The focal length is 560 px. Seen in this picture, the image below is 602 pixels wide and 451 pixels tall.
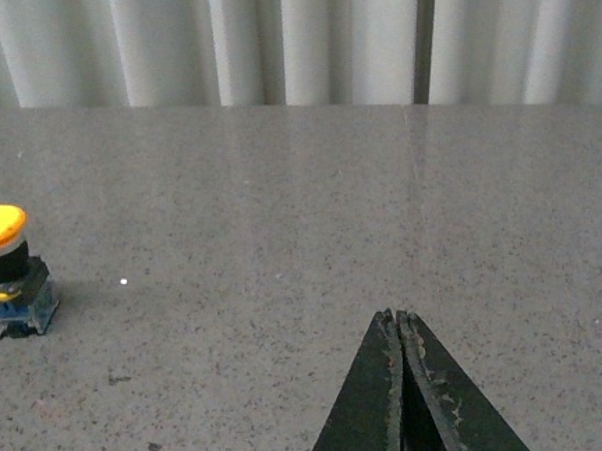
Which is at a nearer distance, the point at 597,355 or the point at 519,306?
the point at 597,355

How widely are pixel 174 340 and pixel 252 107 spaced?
40.2 cm

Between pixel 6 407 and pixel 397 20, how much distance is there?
0.544 meters

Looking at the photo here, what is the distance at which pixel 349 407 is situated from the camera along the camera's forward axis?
74 millimetres

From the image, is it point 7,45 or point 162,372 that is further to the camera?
point 7,45

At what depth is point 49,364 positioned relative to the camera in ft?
1.110

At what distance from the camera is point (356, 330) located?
35.0cm

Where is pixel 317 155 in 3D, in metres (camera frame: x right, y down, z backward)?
(0.017, -0.072, -0.564)

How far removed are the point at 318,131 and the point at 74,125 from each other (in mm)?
286

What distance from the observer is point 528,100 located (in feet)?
2.236

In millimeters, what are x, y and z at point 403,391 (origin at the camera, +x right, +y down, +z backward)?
(15, 25, -82)

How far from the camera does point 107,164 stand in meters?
0.562

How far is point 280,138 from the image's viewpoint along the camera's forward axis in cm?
60.1

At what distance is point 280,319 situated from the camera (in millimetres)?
363

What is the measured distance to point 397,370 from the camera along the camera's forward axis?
0.267 feet

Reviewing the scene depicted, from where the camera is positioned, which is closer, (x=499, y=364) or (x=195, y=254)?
(x=499, y=364)

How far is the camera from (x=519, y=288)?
37.6 cm

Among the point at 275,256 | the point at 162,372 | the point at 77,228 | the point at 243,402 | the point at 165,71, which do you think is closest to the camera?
the point at 243,402

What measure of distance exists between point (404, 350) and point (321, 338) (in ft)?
0.873

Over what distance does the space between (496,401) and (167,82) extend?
574 millimetres

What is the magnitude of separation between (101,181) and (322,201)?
0.214m

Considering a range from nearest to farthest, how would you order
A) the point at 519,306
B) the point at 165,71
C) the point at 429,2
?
1. the point at 519,306
2. the point at 429,2
3. the point at 165,71

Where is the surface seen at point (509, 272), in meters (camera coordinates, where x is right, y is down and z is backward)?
(0.149, 0.033, -0.391)
